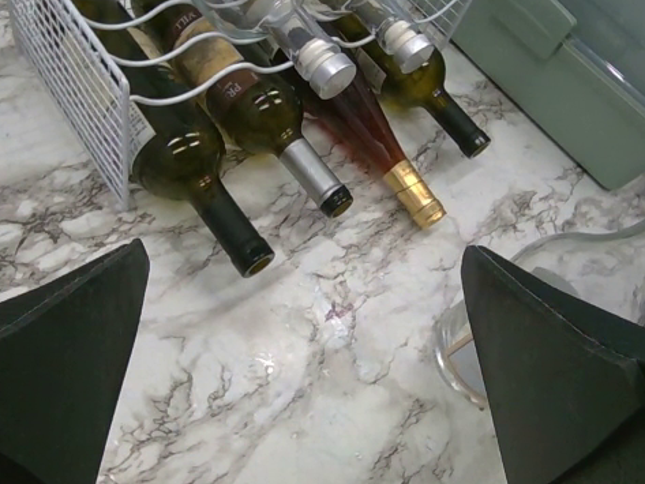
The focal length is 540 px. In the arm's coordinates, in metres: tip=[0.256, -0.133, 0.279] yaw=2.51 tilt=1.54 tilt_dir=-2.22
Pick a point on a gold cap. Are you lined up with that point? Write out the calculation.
Gold cap: pixel (407, 183)
Going straight down, the gripper lands at: (207, 456)
Error right in the picture ≈ 0.147 m
Error up in the picture ≈ 0.230 m
Picture right, in the arm's axes = (cos(yaw), sin(yaw)) = (cos(2.51), sin(2.51)) = (-0.807, 0.590)
Picture up, in the arm's axes = (-sin(yaw), cos(yaw)) = (-0.590, -0.807)
Move = error right × picture right + error up × picture up = 0.147 × (-0.807, 0.590) + 0.230 × (-0.590, -0.807) = (-0.254, -0.099) m
Target = tip + move = (0.256, -0.133) + (-0.254, -0.099) = (0.002, -0.232) m
Distance to move = √((-0.254)² + (-0.099)²) = 0.273 m
Lined up (within 0.02 m)? 0.273 ≥ 0.02, so no
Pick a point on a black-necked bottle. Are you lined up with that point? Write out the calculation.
Black-necked bottle: pixel (179, 149)
Going straight down, the gripper lands at: (207, 456)
Error right in the picture ≈ -0.053 m
Error up in the picture ≈ 0.189 m
Picture right, in the arm's axes = (cos(yaw), sin(yaw)) = (cos(2.51), sin(2.51)) = (-0.807, 0.590)
Picture up, in the arm's axes = (-sin(yaw), cos(yaw)) = (-0.590, -0.807)
Move = error right × picture right + error up × picture up = -0.053 × (-0.807, 0.590) + 0.189 × (-0.590, -0.807) = (-0.069, -0.184) m
Target = tip + move = (0.256, -0.133) + (-0.069, -0.184) = (0.187, -0.317) m
Distance to move = √((-0.069)² + (-0.184)²) = 0.197 m
Lined up (within 0.02 m)? 0.197 ≥ 0.02, so no
